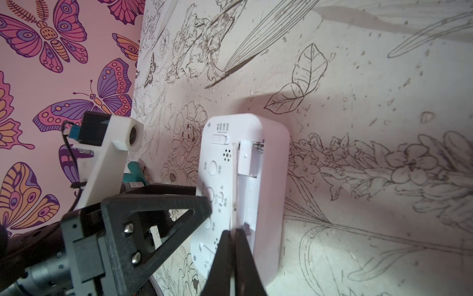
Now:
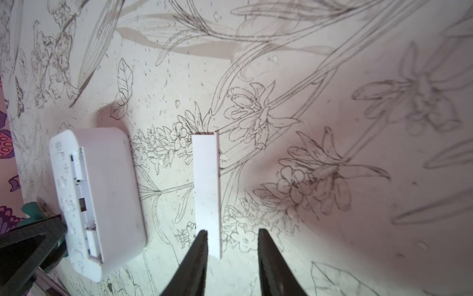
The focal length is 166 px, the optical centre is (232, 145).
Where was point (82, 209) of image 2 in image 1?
[234, 208]
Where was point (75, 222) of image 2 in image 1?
[220, 218]
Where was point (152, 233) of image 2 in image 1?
[290, 265]
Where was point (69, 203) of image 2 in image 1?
[216, 194]
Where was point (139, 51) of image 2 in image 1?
[355, 36]
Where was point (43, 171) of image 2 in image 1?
[153, 139]
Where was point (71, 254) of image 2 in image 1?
[196, 248]
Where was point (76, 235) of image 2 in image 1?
[214, 232]
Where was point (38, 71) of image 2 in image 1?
[179, 50]
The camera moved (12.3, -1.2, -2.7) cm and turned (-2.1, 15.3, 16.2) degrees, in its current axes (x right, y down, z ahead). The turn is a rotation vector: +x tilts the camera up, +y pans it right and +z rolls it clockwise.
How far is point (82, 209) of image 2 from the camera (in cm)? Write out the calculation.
Same point in image 1: (234, 208)
Lens distortion: small
With the camera's turn undone = (234, 208) rotated by (2.1, -15.3, -16.2) degrees = (207, 205)
Disparity in x = 207 − 82 = 125 px
Pixels from centre = 207 − 232 = -25 px
Depth = (focal length × move right − pixels from centre × move ahead) ÷ disparity = (166 × 12.3 − (-25) × (-2.7)) ÷ 125 = (2041.8 − 67.5) ÷ 125 = 1974.3 ÷ 125 = 15.8 cm
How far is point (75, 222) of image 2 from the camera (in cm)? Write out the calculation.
Same point in image 1: (220, 218)
Lens distortion: small, but non-square pixels can throw off triangulation
Estimated depth ≈ 16.3 cm
